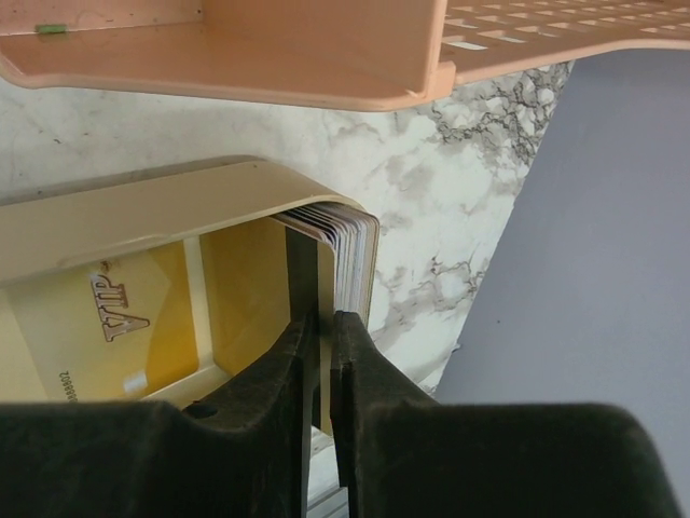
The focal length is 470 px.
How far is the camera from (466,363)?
469mm

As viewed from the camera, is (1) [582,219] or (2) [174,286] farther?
(1) [582,219]

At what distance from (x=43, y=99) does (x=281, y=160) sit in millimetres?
83

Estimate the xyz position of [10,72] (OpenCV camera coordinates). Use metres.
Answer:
(-0.060, -0.033, 0.083)

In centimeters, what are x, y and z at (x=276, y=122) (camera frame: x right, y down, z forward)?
(-2.6, -5.1, 17.7)

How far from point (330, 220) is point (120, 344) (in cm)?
9.1

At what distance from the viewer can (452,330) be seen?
15.43 inches

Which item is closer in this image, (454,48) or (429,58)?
(429,58)

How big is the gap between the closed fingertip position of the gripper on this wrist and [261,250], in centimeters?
3.3

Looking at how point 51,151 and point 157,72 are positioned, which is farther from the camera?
point 51,151

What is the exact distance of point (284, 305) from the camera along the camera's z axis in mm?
163

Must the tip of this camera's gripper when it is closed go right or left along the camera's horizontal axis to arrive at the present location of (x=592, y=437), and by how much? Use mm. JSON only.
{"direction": "right", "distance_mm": 23}

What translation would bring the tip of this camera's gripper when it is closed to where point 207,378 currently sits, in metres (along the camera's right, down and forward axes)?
(-0.055, 0.033, 0.056)

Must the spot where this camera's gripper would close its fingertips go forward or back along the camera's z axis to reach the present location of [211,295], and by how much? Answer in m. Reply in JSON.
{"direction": "forward", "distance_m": 0.039}

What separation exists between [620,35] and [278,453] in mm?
163

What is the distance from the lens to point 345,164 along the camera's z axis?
0.699 feet

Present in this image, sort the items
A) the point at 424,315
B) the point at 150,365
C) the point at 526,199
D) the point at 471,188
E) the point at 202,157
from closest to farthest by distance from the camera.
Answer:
the point at 202,157 < the point at 150,365 < the point at 471,188 < the point at 424,315 < the point at 526,199

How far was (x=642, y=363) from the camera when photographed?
351 mm

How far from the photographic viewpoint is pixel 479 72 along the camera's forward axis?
0.096 meters

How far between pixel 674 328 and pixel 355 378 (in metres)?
0.341

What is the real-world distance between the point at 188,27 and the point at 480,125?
0.620 ft

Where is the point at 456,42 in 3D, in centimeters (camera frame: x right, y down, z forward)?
(2.9, -5.5, 11.9)

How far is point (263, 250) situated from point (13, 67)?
0.282ft

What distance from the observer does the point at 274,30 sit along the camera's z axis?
114mm

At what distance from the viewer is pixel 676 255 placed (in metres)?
0.326

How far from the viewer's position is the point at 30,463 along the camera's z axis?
31mm

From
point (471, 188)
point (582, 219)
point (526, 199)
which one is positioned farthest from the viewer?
point (526, 199)
